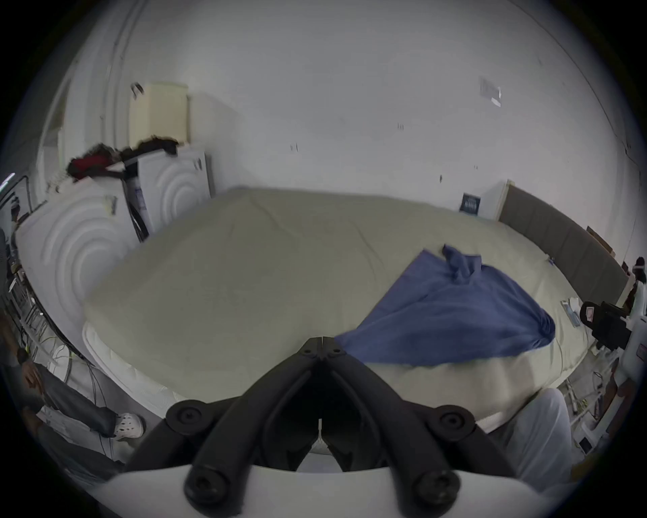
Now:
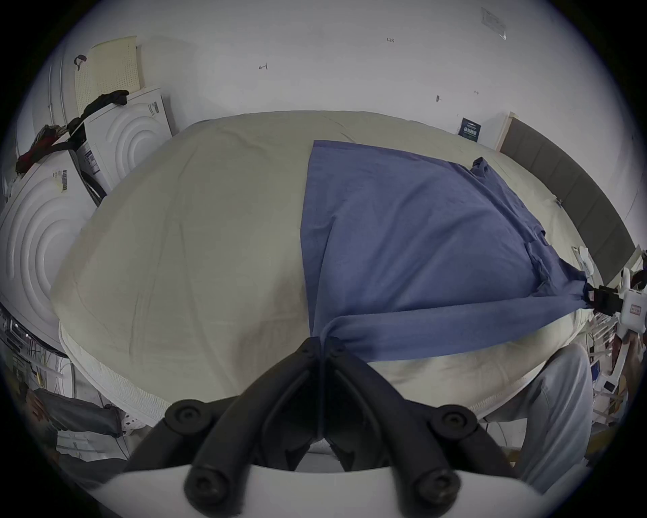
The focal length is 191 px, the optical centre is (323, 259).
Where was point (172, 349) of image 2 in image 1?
[229, 376]
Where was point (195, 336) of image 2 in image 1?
[249, 369]
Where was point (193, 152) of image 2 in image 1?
[235, 224]
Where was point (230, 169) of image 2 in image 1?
[270, 250]
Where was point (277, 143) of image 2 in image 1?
[305, 230]
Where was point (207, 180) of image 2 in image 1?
[252, 256]
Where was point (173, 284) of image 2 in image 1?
[231, 334]
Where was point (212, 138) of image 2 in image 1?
[250, 211]
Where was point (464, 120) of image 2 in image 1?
[465, 196]
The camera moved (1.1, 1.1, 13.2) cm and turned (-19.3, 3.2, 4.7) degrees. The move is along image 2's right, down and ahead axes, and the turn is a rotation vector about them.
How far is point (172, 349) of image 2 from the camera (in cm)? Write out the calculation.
In image 1: (229, 376)
Lens distortion: too large to triangulate
Depth ≈ 14.3 cm
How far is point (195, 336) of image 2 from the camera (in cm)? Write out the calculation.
In image 1: (249, 369)
Lens distortion: too large to triangulate
Depth ≈ 15.6 cm
